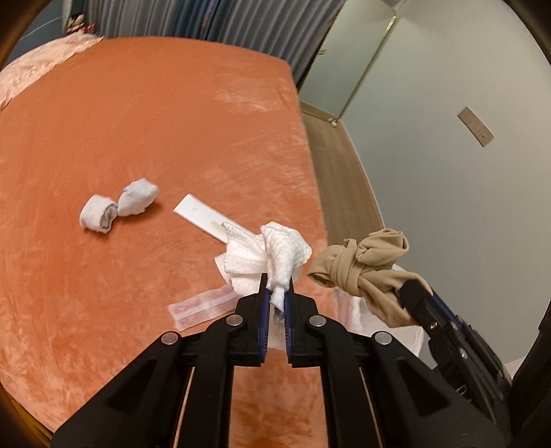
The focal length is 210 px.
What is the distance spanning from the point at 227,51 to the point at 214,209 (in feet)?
3.540

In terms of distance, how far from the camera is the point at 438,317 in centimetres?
8.9

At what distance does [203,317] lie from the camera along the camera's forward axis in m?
0.264

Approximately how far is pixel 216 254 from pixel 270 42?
1842mm

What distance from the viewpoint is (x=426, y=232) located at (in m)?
0.929

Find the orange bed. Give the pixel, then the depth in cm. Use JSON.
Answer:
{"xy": [137, 120], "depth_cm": 39.9}

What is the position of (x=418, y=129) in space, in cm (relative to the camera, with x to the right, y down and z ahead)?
(88.4, -59.1, 100.2)

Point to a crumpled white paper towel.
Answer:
[271, 253]

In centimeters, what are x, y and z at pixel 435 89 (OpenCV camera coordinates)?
(99.0, -84.1, 83.6)

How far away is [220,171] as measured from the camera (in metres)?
0.411

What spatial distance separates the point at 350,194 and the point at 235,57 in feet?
3.656

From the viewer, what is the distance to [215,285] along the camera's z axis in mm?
296

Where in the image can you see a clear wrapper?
[201,306]

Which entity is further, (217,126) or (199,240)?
(217,126)

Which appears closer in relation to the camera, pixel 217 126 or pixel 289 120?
pixel 217 126

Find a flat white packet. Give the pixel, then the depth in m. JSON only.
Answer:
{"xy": [201, 216], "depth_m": 0.343}

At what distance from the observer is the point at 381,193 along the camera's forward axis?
4.285 ft

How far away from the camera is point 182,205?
34.0cm

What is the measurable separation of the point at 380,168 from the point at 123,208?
148.6 cm

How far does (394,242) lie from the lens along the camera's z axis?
0.142 m
